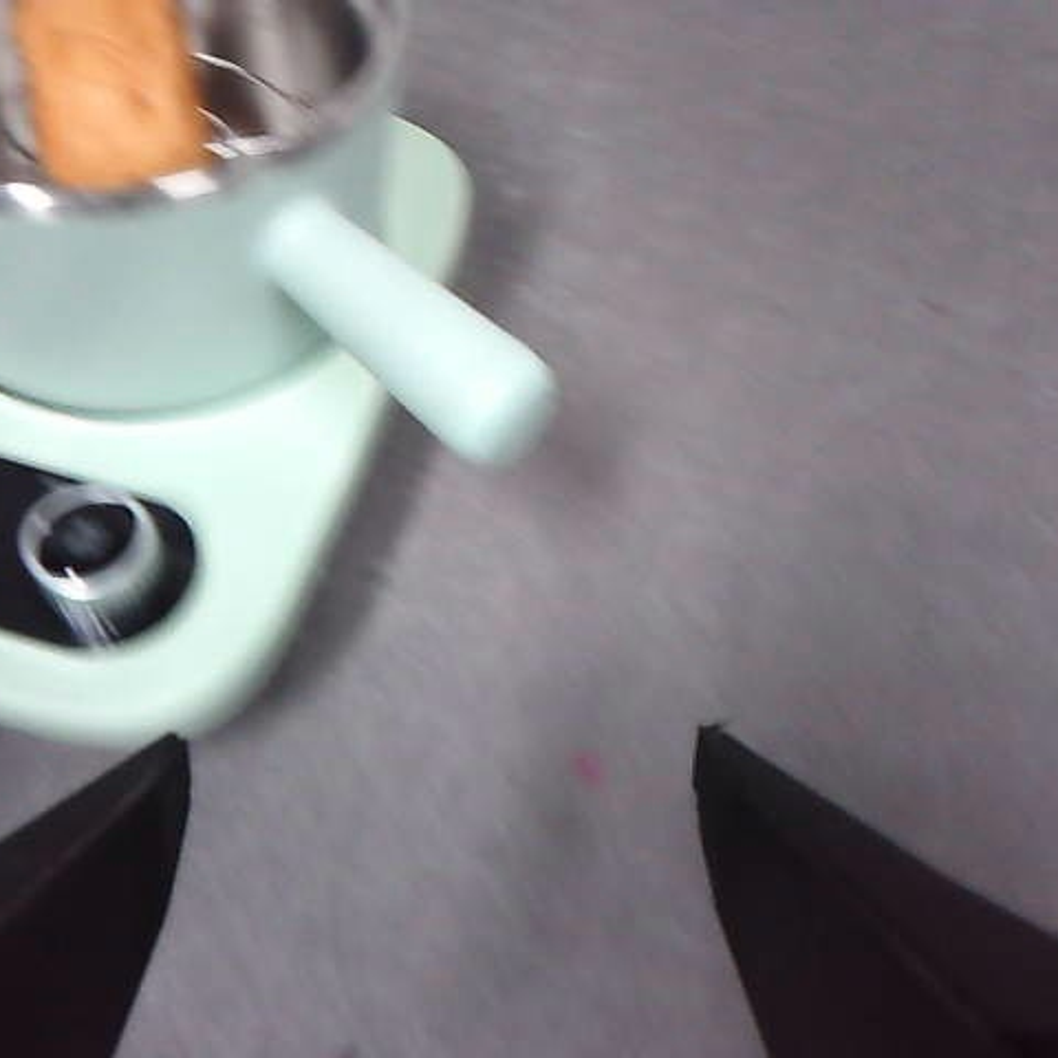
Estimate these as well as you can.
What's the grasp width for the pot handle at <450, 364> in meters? 0.028
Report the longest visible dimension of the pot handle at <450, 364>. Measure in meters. 0.089
